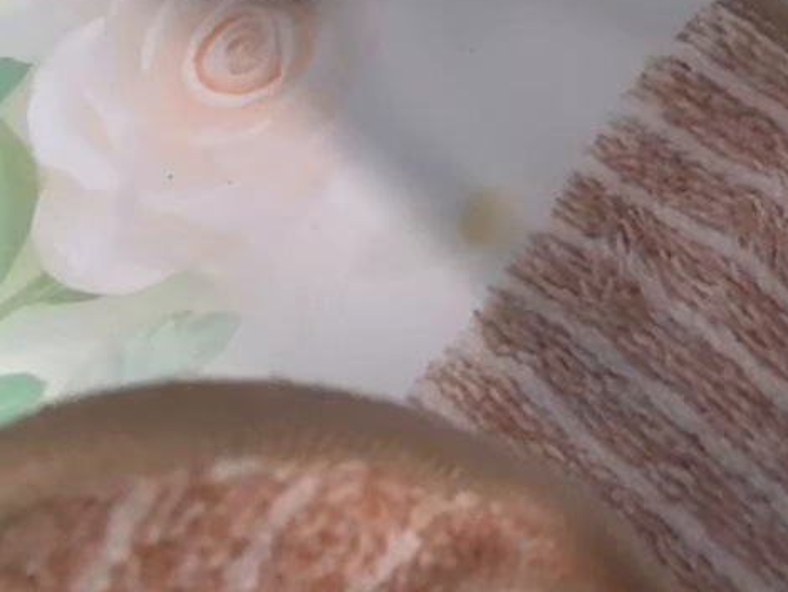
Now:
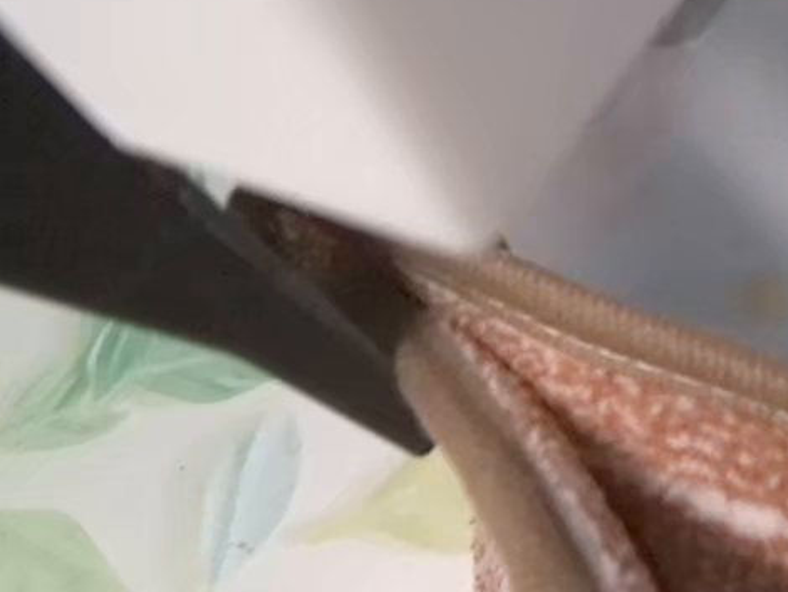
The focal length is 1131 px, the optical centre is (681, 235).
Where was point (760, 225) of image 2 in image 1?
[467, 147]
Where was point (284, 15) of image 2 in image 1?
moved
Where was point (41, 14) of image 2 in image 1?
moved
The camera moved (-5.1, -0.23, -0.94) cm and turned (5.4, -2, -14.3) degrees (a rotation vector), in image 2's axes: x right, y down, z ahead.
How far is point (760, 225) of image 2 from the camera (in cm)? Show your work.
In image 1: (467, 147)
Lens distortion: small
With the camera's turn undone = (467, 147) rotated by (-5.4, 2, 14.3) degrees = (523, 208)
Shift in x = 523 - 760 = -237 px
Pixels from centre = 523 - 681 = -158 px
Depth = (focal length × move right - pixels from centre × move ahead) / shift = (1131 × (-5.1) - (-158) × (-0.94)) / (-237) = (-5768.1 - 148.52) / (-237) = -5916.62 / (-237) = 25.0 cm
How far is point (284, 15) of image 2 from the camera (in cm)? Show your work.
In image 1: it moved, so can't triangulate
Estimated depth ≈ 5.2 cm
